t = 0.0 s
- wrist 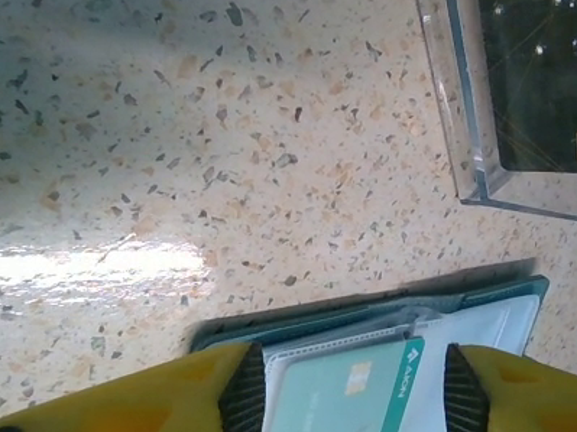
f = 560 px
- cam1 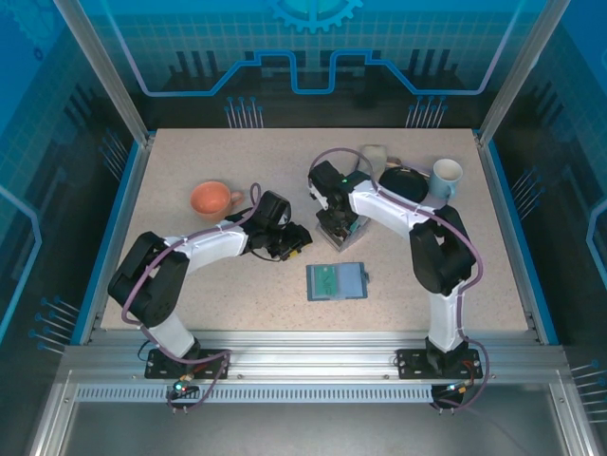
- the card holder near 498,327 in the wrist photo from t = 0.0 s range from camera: 0.216 m.
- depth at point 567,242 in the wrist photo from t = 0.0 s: 0.246 m.
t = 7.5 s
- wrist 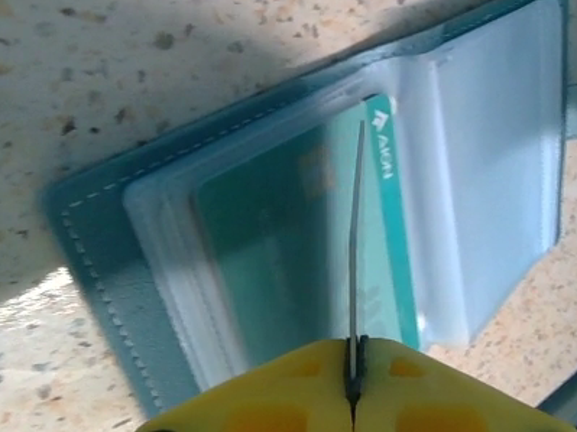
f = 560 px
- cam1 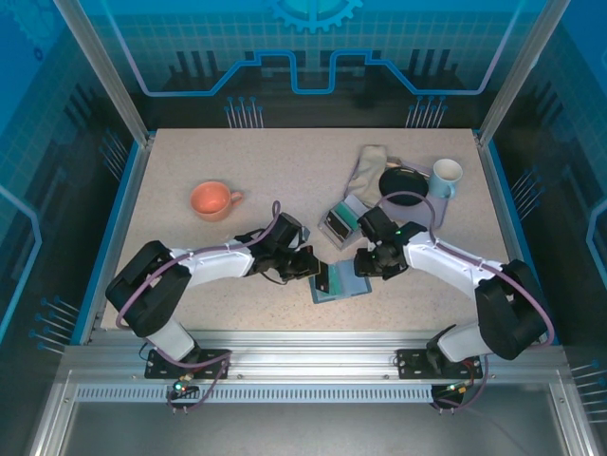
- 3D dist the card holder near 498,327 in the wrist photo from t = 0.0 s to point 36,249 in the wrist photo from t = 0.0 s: 0.168 m.
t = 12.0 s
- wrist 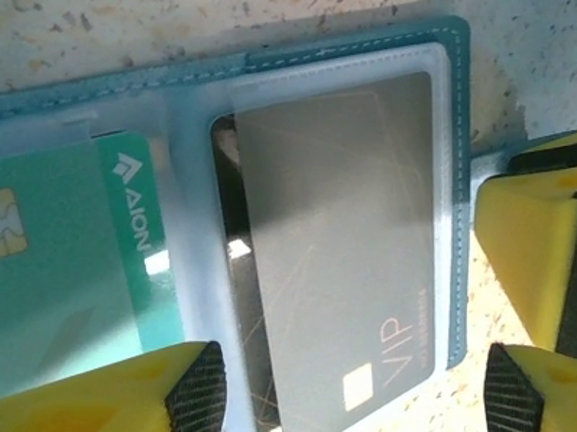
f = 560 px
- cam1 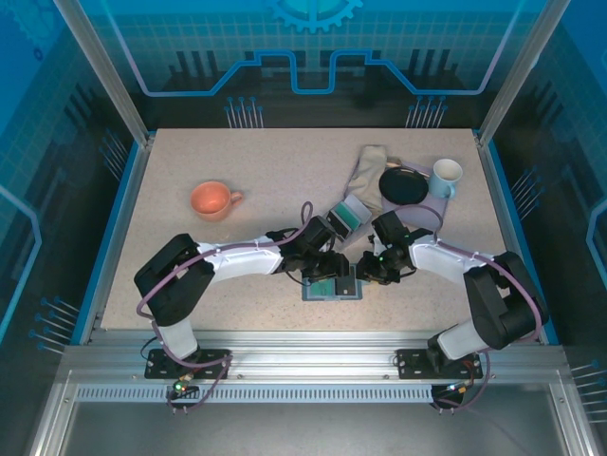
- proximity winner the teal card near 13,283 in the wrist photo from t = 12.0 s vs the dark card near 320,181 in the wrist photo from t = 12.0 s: The teal card.
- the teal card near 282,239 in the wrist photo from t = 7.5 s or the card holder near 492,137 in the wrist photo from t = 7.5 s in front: The teal card.
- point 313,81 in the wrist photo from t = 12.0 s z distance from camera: 0.112 m.
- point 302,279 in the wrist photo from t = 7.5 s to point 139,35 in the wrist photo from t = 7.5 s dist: 0.063 m.
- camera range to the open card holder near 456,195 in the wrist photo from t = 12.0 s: 0.147 m.
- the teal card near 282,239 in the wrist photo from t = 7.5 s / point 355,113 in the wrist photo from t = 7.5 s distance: 0.033 m.
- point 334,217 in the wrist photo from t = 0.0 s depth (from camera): 0.158 m.
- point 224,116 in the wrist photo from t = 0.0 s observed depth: 0.126 m.
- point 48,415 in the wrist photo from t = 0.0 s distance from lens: 0.071 m.
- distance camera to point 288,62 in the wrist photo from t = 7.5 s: 0.122 m.
